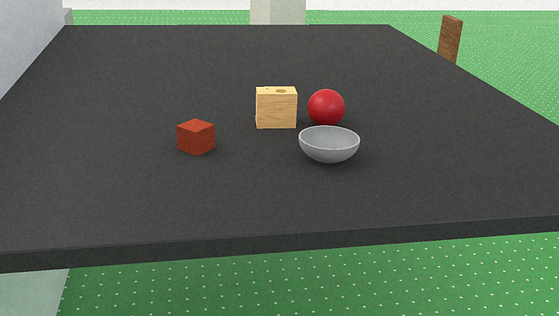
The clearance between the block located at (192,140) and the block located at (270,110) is 0.109 m.
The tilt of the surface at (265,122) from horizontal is 90°.
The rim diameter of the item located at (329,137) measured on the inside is 0.089 m.
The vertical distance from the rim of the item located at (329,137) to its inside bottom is 0.030 m.
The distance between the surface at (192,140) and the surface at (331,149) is 0.215 m.
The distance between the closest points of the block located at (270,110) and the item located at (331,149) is 0.083 m.
